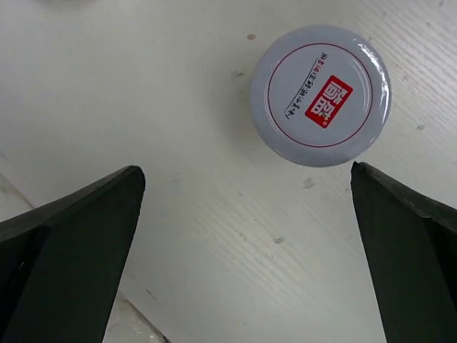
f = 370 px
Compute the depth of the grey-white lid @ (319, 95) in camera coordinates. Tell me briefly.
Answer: Close to 154 millimeters.
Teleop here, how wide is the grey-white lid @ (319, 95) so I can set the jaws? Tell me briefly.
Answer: Around 59 millimeters across.
